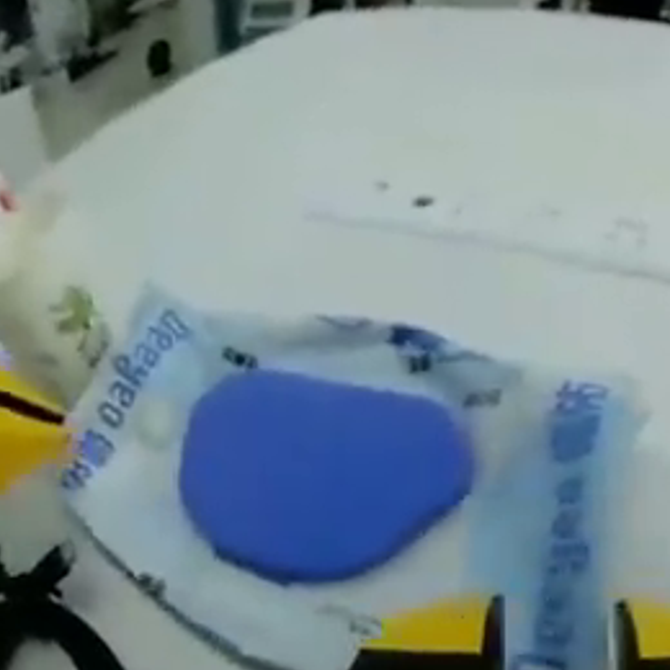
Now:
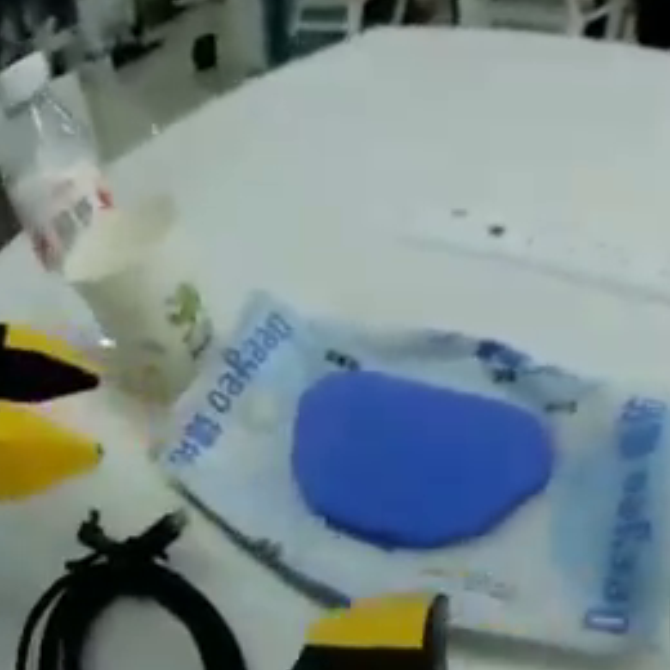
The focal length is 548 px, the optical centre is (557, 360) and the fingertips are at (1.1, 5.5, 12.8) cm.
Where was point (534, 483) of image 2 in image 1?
[452, 494]
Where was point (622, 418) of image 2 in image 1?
[555, 410]
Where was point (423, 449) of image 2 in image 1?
[321, 459]
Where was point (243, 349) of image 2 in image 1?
[134, 353]
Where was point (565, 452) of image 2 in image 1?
[487, 454]
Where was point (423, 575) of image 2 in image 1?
[321, 612]
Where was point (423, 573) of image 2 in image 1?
[320, 610]
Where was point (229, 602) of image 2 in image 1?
[123, 646]
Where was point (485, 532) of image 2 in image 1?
[392, 558]
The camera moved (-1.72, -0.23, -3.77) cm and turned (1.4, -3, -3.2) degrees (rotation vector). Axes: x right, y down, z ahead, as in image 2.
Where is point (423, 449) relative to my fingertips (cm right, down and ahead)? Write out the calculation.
In image 1: (321, 459)
Lens distortion: too large to triangulate
Depth ≈ 19.7 cm
Right of the camera ≈ -5.0 cm
Down from the camera ≈ 3.3 cm
From the fingertips = (right, down, depth) - fingertips = (-5.0, 3.3, 19.7) - (1.1, 5.5, 12.8) = (-6.1, -2.2, 6.9) cm
Between the fingers? no
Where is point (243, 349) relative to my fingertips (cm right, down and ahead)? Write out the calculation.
In image 1: (134, 353)
Lens distortion: too large to triangulate
Depth ≈ 21.7 cm
Right of the camera ≈ -14.1 cm
Down from the camera ≈ -0.5 cm
From the fingertips = (right, down, depth) - fingertips = (-14.1, -0.5, 21.7) - (1.1, 5.5, 12.8) = (-15.2, -6.0, 8.9) cm
Between the fingers? no
